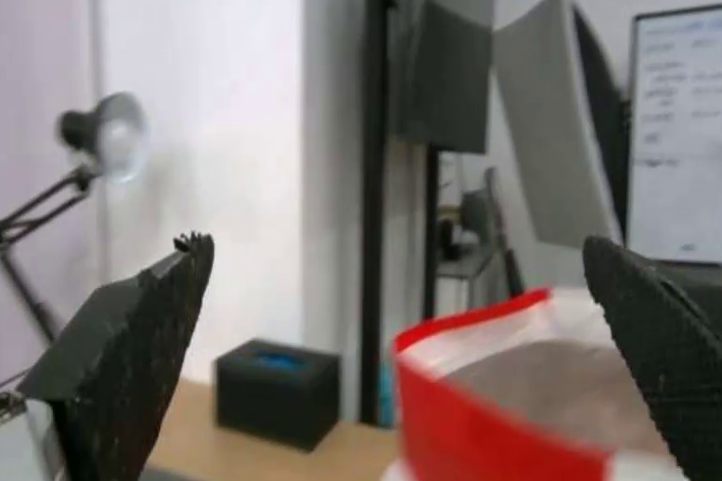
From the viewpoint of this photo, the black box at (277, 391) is 0.77 m away.
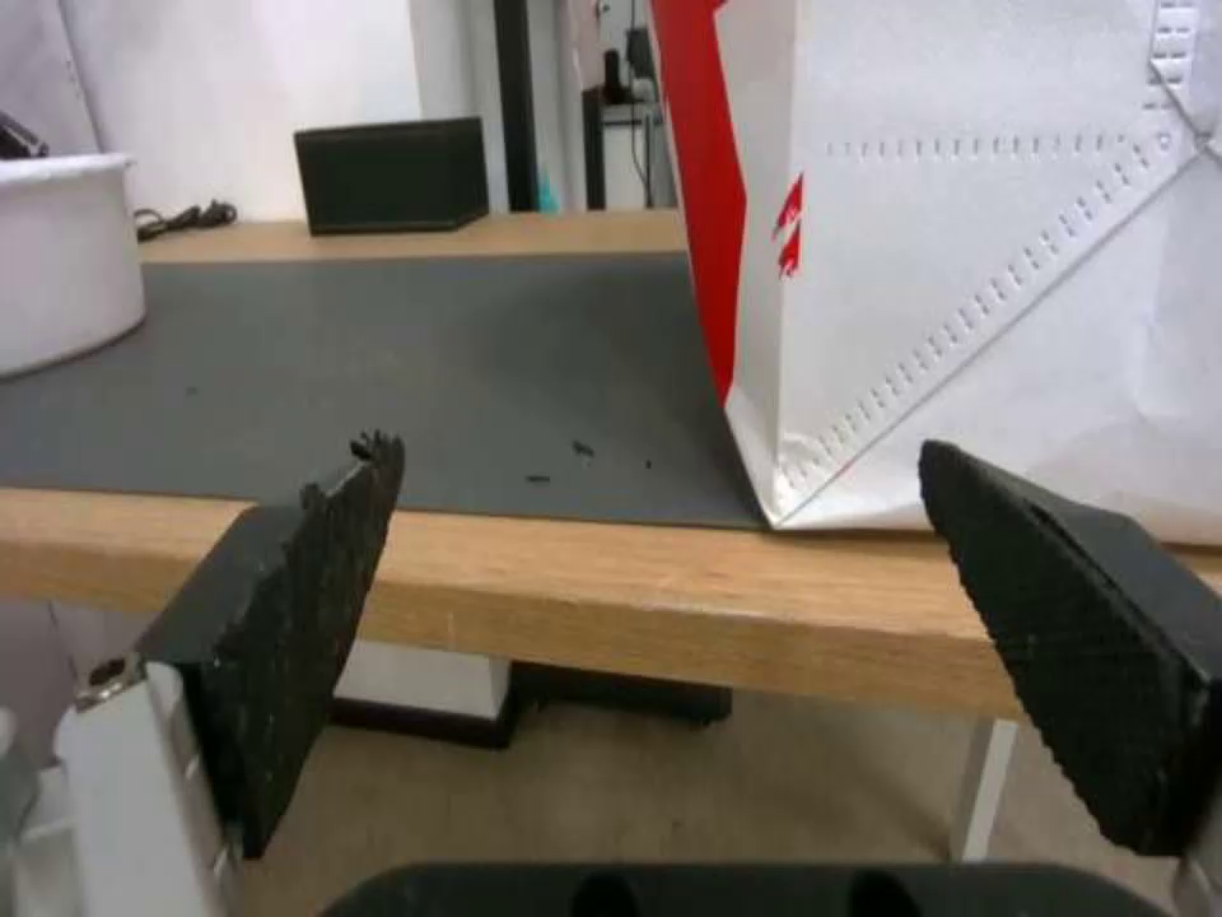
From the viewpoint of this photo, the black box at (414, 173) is 0.76 m away.
